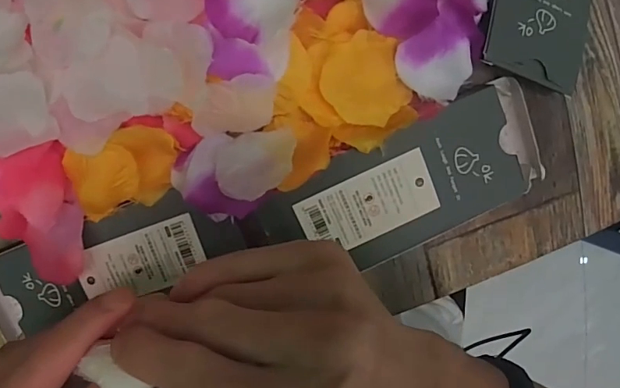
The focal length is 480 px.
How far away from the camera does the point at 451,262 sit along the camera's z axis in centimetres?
28.4

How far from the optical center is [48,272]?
0.23 metres

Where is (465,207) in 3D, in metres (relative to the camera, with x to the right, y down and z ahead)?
(0.087, 0.006, 0.260)

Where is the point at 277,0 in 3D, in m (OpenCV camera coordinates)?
(-0.013, -0.087, 0.204)

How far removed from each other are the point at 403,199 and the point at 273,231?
0.07 metres

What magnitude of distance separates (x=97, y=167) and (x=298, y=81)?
109mm

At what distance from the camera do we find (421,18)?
0.23m

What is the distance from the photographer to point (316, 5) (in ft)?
0.73

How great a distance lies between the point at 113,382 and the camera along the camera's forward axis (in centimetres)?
15.1

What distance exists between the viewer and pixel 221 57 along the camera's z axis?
0.21 meters

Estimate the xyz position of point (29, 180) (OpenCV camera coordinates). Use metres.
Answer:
(-0.138, -0.009, 0.209)

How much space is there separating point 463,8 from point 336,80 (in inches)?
3.12

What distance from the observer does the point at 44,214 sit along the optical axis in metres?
0.22

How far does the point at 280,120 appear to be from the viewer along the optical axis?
242 mm

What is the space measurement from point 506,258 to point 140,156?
0.23 metres

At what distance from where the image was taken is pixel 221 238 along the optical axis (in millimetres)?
249
